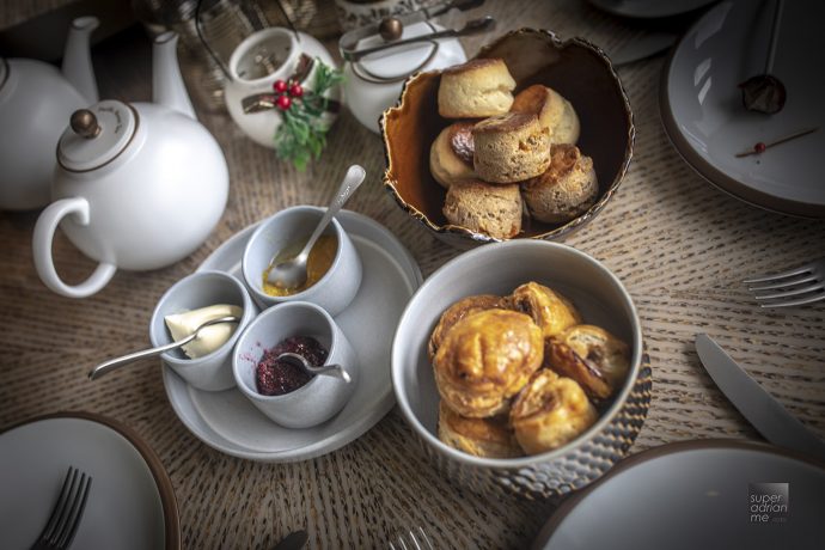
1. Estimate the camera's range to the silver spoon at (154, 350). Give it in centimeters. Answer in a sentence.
The silver spoon at (154, 350) appears at a camera distance of 52 cm.
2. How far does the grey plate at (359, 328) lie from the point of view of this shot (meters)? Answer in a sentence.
The camera is separated from the grey plate at (359, 328) by 0.55 m.
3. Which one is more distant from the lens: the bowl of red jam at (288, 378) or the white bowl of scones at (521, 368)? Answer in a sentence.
Of the bowl of red jam at (288, 378) and the white bowl of scones at (521, 368), the camera is farther from the bowl of red jam.
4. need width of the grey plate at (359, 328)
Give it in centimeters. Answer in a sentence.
The span of the grey plate at (359, 328) from edge to edge is 19 cm.
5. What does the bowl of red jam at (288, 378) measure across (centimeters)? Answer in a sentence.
The true width of the bowl of red jam at (288, 378) is 8 cm.
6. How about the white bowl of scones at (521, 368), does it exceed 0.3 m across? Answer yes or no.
no
